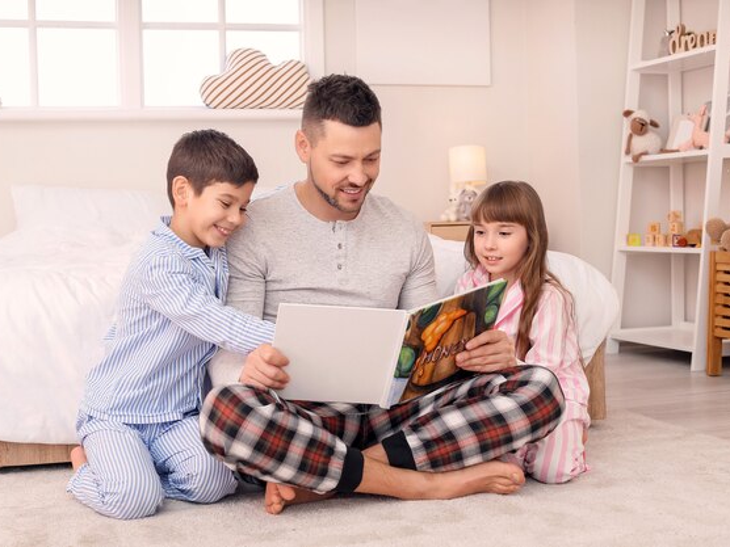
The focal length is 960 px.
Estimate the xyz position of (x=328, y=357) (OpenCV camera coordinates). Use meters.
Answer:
(-0.06, 0.15, 1.68)

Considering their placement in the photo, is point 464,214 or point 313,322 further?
point 464,214

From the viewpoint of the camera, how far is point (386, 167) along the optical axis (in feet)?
15.3

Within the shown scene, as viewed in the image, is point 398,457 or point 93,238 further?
point 93,238

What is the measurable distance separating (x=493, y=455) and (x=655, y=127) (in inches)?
109

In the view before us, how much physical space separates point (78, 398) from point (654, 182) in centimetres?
306

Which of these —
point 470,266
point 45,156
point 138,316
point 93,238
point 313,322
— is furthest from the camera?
point 45,156

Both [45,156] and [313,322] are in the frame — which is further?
[45,156]

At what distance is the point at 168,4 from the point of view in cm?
453

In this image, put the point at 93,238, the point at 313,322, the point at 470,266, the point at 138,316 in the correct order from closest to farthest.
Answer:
the point at 313,322
the point at 138,316
the point at 470,266
the point at 93,238

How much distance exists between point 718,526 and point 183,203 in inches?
46.1

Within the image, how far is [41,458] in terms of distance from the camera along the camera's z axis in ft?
7.26

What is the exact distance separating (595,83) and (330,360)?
3.08 m

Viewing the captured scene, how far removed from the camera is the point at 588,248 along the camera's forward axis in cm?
439

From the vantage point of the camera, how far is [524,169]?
486cm

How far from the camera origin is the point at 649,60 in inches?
166

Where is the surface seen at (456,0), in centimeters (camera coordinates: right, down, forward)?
(45, -133, 471)

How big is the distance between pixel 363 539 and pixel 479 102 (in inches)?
135

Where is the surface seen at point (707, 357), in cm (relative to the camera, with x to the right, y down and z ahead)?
(127, 31, 359)

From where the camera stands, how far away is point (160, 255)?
1.88 metres

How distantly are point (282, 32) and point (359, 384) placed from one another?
3.29 metres

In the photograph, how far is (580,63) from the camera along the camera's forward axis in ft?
14.2

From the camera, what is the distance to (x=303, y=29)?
15.1 feet
